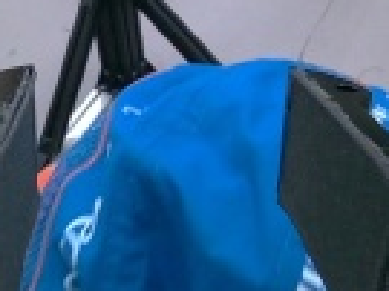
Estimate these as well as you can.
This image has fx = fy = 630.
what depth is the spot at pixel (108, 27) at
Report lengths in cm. 131.2 centimeters.
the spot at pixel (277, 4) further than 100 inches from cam No.
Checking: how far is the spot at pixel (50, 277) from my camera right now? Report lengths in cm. 17.7 centimeters.
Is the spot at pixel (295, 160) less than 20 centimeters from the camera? Yes.
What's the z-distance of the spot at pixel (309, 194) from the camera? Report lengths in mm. 101 millimeters.
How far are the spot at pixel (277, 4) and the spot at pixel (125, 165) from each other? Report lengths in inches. 64.0 inches.
